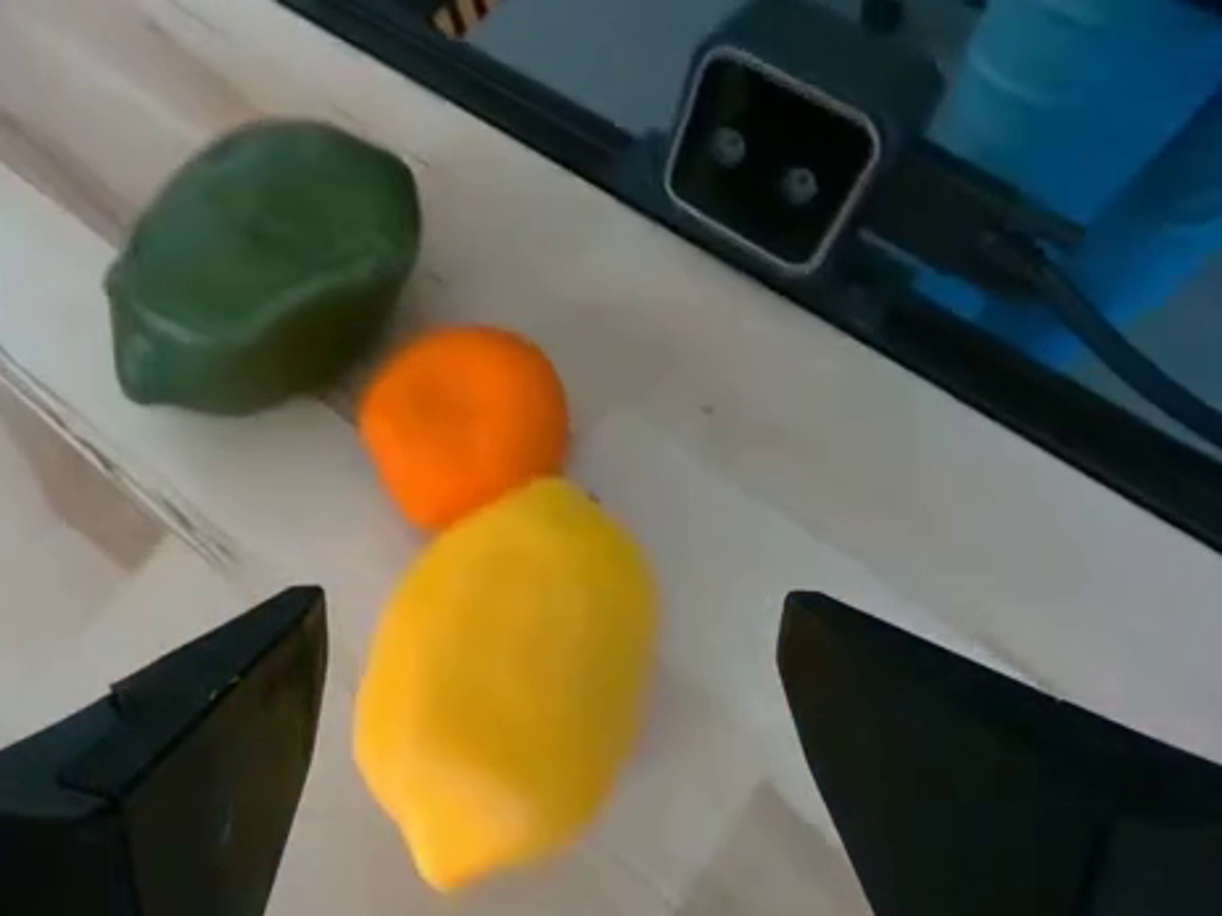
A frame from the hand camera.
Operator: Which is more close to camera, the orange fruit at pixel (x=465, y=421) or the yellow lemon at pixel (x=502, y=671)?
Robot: yellow lemon
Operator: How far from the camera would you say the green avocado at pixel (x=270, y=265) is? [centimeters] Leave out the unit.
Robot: 16.2
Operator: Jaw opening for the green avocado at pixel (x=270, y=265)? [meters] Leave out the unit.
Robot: 0.054
